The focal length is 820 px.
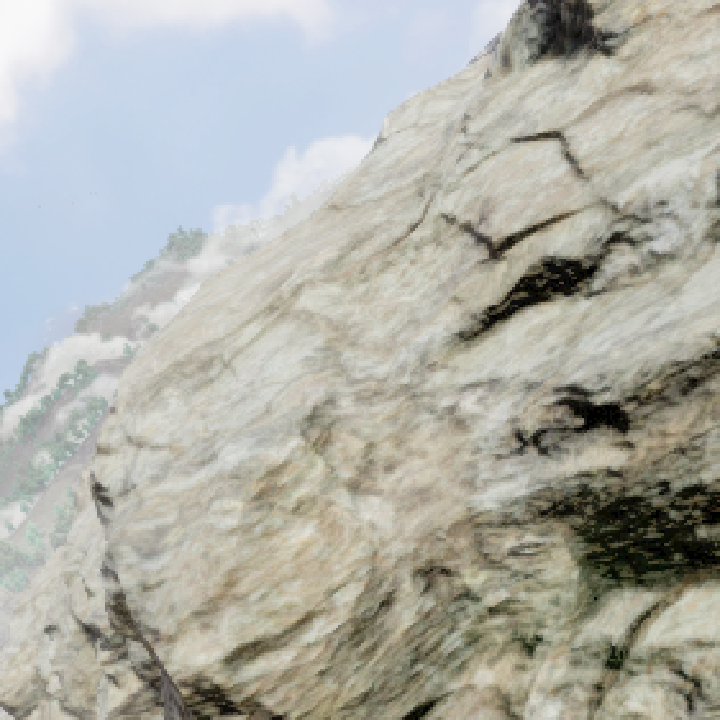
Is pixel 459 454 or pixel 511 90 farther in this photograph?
pixel 511 90

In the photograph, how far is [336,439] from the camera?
10.8 ft

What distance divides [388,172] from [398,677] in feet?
9.48

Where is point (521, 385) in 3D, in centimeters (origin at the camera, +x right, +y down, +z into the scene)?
(57, 10, 301)

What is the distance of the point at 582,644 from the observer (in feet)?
9.25

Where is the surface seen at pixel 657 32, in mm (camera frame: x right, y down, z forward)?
(1202, -1333, 3513)

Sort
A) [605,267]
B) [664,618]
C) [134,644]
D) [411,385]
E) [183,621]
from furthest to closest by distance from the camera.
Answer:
[134,644], [411,385], [605,267], [183,621], [664,618]

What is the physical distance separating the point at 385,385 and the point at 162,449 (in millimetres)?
1066

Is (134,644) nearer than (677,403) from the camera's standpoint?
No

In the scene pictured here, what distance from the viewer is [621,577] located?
2.83 metres

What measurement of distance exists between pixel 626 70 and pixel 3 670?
9994 mm

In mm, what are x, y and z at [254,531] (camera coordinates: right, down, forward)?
(-400, 646, 3007)

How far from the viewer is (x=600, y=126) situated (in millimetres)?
3351

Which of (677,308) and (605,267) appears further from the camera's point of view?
(605,267)

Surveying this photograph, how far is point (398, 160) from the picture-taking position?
188 inches

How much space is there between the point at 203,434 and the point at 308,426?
0.57 meters

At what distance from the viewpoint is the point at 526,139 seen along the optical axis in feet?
12.2

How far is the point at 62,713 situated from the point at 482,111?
8.24 meters

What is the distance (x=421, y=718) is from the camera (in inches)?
114

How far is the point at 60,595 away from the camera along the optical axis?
8848mm

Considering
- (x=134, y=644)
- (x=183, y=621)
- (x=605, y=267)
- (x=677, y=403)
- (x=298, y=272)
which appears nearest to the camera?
(x=677, y=403)

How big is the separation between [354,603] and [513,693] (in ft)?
2.06

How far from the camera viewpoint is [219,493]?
3.13 m
